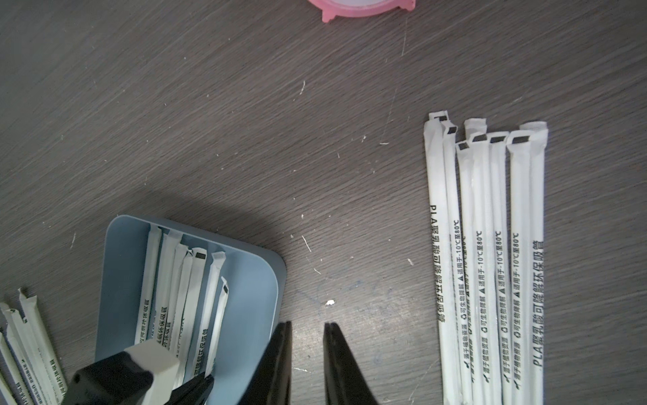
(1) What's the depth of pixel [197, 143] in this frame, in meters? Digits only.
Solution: 0.24
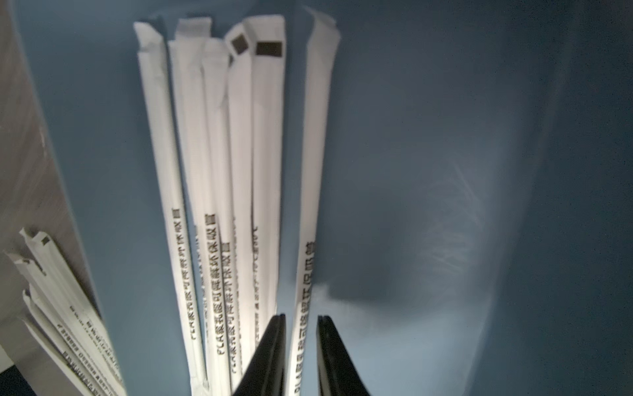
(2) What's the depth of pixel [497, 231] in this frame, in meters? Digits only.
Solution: 0.08
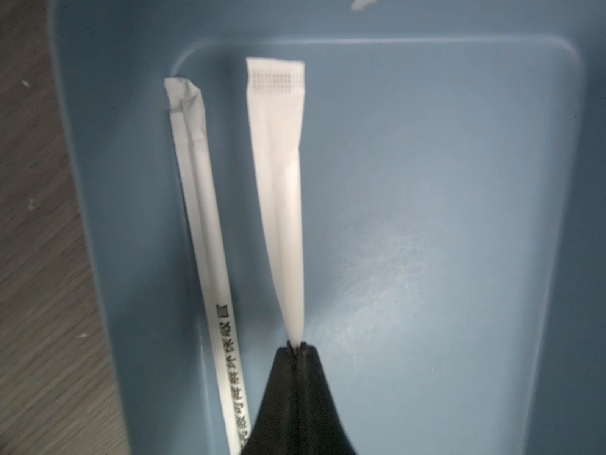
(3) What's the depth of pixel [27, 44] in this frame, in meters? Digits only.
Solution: 0.08
